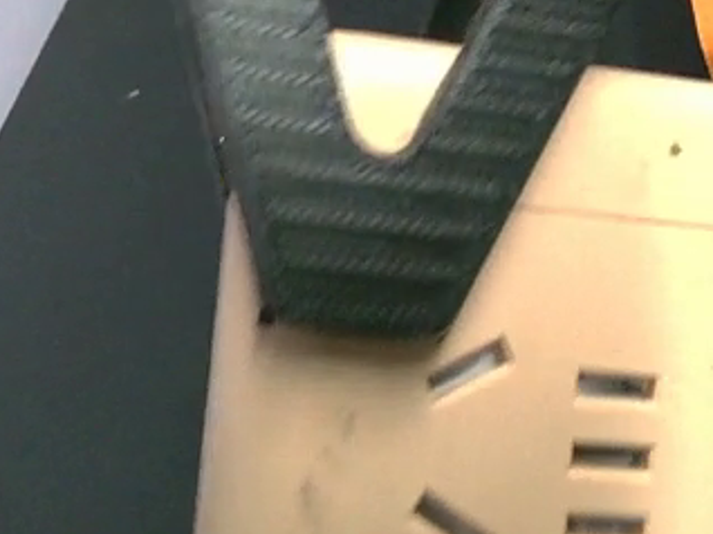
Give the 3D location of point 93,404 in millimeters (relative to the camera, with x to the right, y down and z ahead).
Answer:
(-133, 69, 455)

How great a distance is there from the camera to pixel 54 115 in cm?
64.9

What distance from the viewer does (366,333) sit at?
0.229 ft

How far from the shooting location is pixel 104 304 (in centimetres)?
49.5

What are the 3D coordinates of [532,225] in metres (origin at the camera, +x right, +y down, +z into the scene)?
(0.015, -0.004, 0.074)

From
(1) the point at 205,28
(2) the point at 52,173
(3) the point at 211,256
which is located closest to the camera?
(1) the point at 205,28

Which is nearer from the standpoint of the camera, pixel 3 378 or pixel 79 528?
pixel 79 528

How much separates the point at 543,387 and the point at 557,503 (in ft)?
0.033

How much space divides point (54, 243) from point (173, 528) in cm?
23.7

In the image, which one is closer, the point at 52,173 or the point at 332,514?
the point at 332,514

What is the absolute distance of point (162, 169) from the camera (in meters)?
0.540

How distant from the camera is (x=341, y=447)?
0.247ft

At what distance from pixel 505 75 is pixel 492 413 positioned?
0.028 metres

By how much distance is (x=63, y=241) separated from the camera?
21.65 inches

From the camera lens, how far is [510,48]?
6.7 cm

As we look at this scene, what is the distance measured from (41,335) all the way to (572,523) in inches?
18.68

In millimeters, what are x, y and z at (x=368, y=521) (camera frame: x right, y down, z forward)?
(1, 21, 76)

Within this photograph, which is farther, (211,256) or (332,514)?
(211,256)

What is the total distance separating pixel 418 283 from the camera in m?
0.069

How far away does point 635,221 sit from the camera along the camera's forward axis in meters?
0.075

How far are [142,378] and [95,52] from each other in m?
0.331

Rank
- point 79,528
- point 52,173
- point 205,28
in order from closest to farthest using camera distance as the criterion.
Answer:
point 205,28 → point 79,528 → point 52,173

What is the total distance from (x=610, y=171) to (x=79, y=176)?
551 mm
